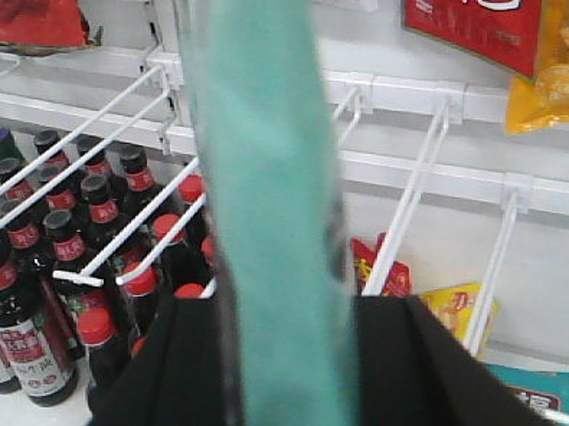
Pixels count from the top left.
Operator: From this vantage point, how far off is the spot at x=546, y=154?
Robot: The camera is separated from the spot at x=546, y=154 by 65.8 centimetres.
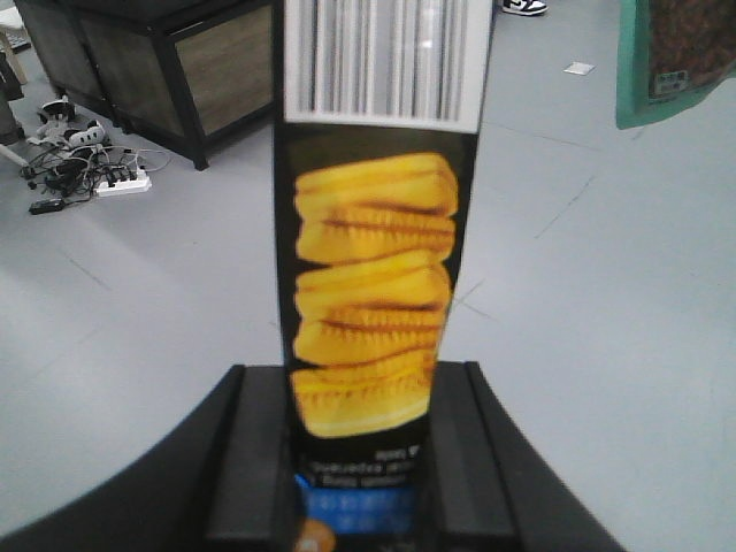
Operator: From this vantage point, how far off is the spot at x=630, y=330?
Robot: The camera is separated from the spot at x=630, y=330 by 148.3 centimetres.
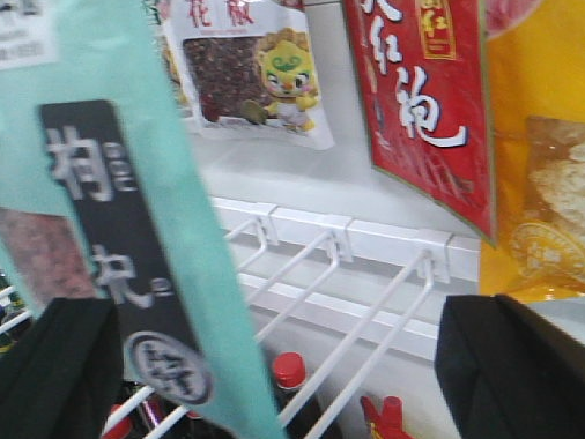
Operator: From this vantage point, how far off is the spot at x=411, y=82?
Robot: The camera is separated from the spot at x=411, y=82 by 31.8 centimetres.
